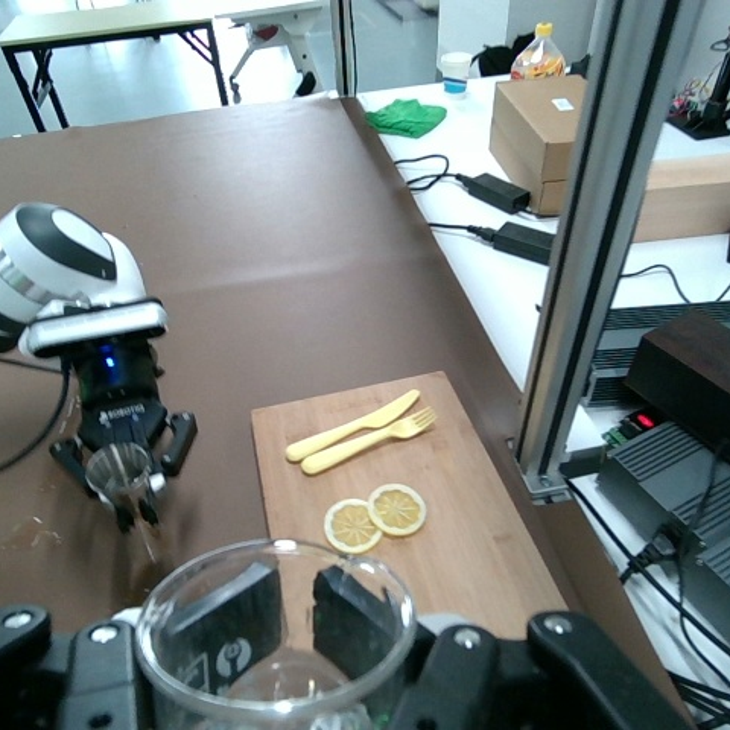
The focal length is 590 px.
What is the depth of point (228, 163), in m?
1.221
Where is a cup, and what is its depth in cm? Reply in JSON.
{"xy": [279, 634], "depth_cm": 13.1}
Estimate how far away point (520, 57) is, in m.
1.188
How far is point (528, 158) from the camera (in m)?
0.993
